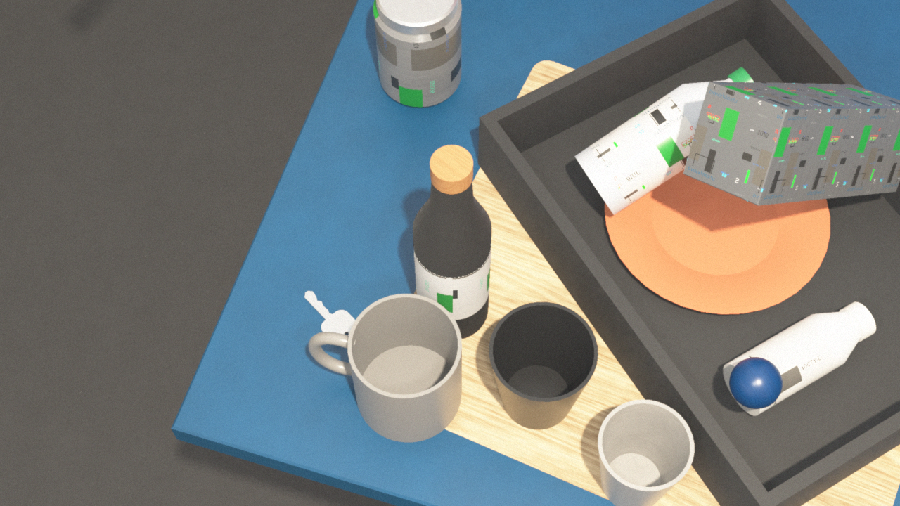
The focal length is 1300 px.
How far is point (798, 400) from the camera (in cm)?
105.8
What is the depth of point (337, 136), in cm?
118.6
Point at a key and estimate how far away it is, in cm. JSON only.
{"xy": [332, 320], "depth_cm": 109.4}
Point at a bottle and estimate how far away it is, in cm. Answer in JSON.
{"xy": [453, 242], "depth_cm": 95.3}
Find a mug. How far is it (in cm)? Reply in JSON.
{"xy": [401, 364], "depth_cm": 107.4}
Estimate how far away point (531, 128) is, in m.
1.146
